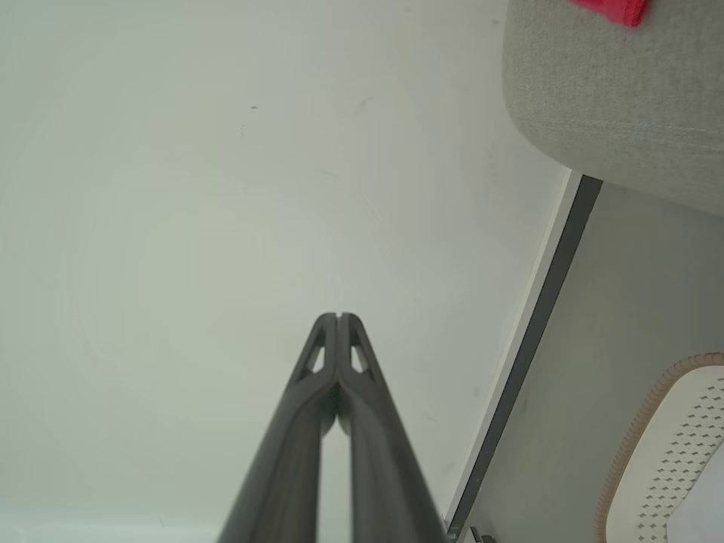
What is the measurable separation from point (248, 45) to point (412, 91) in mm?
246

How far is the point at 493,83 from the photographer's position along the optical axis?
58.3 centimetres

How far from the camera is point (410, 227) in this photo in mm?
656

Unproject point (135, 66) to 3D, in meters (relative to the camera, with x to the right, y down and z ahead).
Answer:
(-0.330, -0.298, 0.530)

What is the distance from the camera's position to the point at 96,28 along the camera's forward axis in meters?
0.51

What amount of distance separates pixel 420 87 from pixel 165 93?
0.38m

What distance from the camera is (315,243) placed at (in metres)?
0.65

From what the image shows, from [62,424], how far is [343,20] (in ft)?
3.16

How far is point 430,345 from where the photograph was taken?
2.451 feet

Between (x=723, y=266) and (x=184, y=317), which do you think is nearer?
(x=723, y=266)

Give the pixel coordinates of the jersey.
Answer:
[612,8]

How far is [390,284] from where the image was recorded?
27.20 inches

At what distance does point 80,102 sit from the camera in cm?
53.8

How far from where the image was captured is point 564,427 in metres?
0.70

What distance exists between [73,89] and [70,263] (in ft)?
0.94

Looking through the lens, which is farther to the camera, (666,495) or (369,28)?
(369,28)

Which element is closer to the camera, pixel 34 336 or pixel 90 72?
pixel 90 72

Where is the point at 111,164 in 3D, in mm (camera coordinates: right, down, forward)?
(-399, -171, 573)
